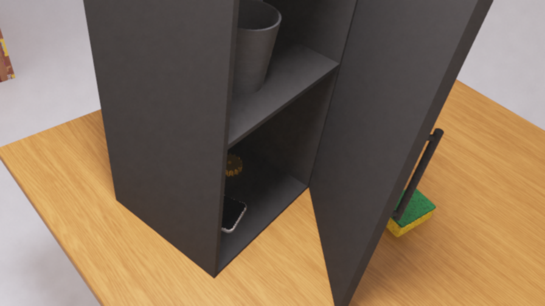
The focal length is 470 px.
Q: Depth-wise, which is further back, the point at (213, 278) or the cup at pixel (253, 44)?
A: point at (213, 278)
Q: Now find how far the cup at pixel (253, 44) is from the point at (359, 144). Report lengths in cm.
A: 20.5
Q: Tell me how far into the scene the point at (225, 248) sits, measured from the camera. Report lengths in cm.
A: 82.7
Q: Where along the depth axis is the point at (430, 23), counting from the camera (cm)?
A: 47.1
Q: What depth does the camera see the point at (423, 242) at (cm)?
A: 90.1
Q: Straight-line distance, the point at (222, 36) to the point at (140, 224) (cm)?
A: 48.3
Q: Which is more close to camera, the point at (140, 224) or the point at (359, 144)?
A: point at (359, 144)
